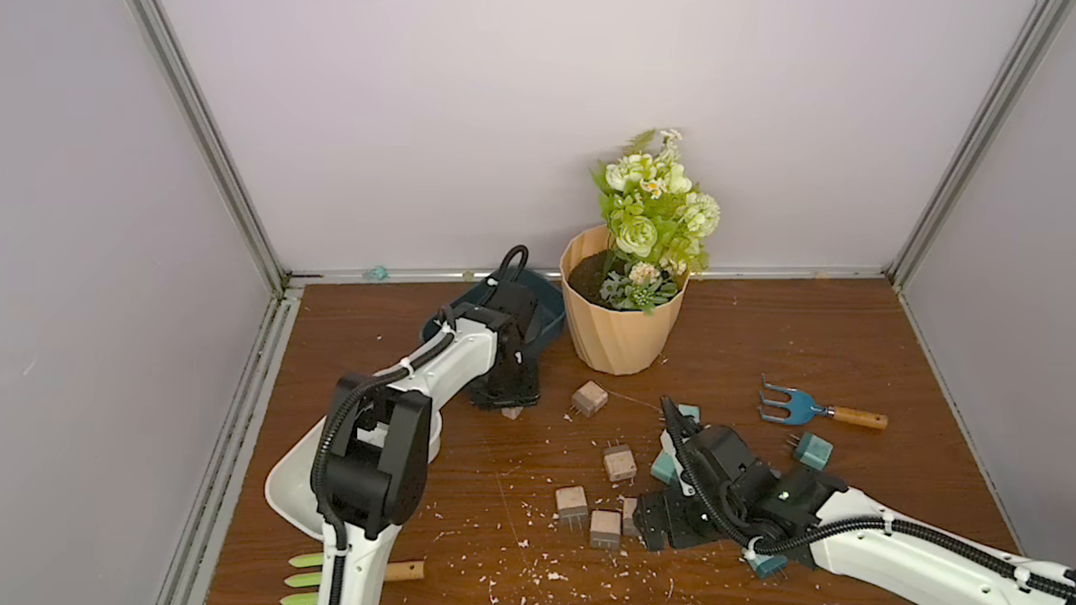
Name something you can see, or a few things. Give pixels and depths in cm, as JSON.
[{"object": "green garden fork wooden handle", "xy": [396, 572], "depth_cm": 86.5}, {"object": "blue garden rake wooden handle", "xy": [803, 407], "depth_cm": 104.7}, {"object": "dark teal storage box", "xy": [547, 297], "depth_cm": 112.7}, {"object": "peach ribbed flower pot", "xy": [614, 340], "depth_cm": 99.1}, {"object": "artificial green flower plant", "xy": [660, 223], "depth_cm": 92.1}]
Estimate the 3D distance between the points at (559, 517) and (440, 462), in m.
0.206
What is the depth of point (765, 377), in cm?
106.2
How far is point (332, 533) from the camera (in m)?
0.615
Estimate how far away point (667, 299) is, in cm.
95.7
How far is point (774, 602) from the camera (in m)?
0.854
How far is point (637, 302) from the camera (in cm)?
94.4
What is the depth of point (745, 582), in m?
0.871
